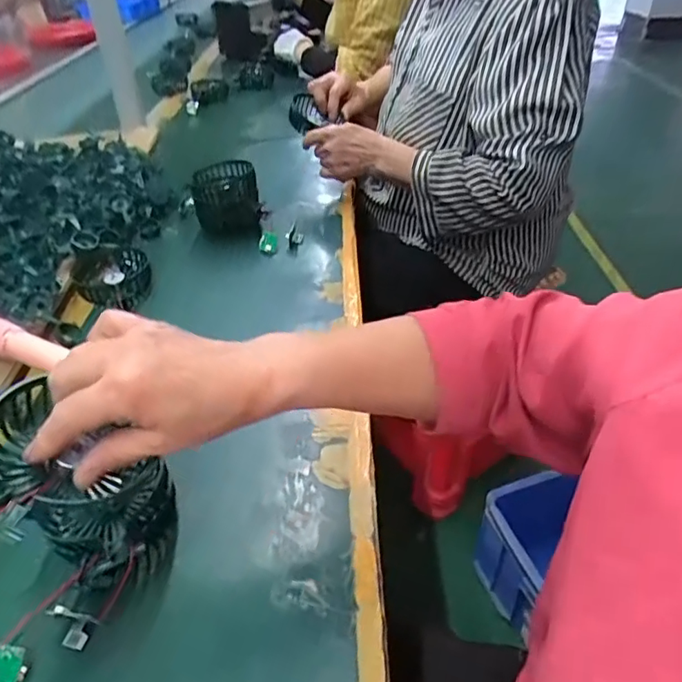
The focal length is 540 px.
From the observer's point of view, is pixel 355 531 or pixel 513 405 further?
pixel 355 531

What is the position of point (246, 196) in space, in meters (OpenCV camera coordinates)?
(-0.126, -0.194, 0.718)

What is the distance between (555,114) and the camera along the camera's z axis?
0.65 meters

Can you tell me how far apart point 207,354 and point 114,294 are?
37.1 cm

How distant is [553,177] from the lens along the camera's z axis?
0.72m

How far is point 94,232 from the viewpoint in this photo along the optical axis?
718 mm

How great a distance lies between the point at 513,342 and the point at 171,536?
27.1cm

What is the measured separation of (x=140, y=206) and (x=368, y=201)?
390mm

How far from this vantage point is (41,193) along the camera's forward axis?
753 millimetres

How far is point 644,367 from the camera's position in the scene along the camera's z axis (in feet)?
0.85

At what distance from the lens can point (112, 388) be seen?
26.3 centimetres

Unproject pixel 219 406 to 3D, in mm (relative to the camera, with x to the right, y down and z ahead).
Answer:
(-63, 34, 279)

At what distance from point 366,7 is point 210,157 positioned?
20.70 inches

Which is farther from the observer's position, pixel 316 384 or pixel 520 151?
pixel 520 151

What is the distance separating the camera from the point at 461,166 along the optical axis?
0.73m

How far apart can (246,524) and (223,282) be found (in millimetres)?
407

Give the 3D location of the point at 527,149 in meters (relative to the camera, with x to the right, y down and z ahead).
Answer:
(0.234, -0.240, 0.672)

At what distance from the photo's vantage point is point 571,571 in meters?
0.26

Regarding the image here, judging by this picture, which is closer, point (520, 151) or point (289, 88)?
point (520, 151)

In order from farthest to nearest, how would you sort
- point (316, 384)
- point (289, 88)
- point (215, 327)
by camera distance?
point (289, 88), point (215, 327), point (316, 384)

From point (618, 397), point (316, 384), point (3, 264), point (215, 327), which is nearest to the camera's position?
point (618, 397)

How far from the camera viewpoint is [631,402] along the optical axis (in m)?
0.26

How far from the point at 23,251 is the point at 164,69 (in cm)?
125.6
